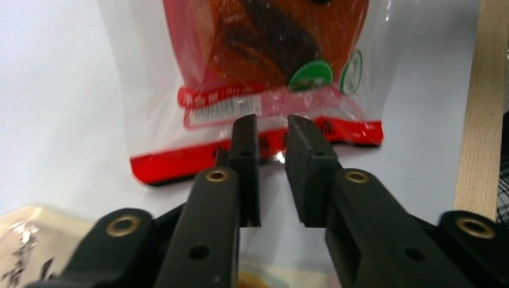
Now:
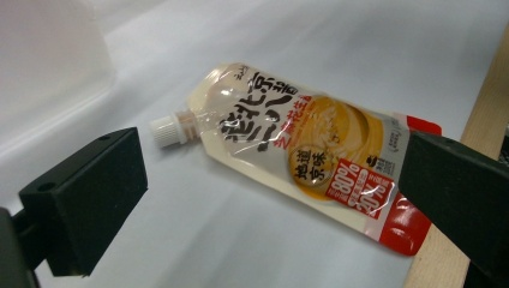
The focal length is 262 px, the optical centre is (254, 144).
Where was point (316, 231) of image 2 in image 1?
out of view
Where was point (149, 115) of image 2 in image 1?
out of view
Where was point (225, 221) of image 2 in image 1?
out of view
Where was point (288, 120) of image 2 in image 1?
out of view
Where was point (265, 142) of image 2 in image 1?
out of view
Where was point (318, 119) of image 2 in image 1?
out of view
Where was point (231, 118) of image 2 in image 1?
out of view
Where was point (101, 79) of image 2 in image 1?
out of view
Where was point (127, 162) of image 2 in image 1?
on the gripper
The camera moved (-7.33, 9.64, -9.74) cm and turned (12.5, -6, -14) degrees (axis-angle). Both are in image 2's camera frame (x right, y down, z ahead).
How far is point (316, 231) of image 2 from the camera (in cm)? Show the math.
Same point in image 1: out of view, so can't triangulate
Depth ~ 14.0 cm
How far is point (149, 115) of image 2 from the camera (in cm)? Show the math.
Same point in image 1: out of view, so can't triangulate
Depth ~ 18.1 cm
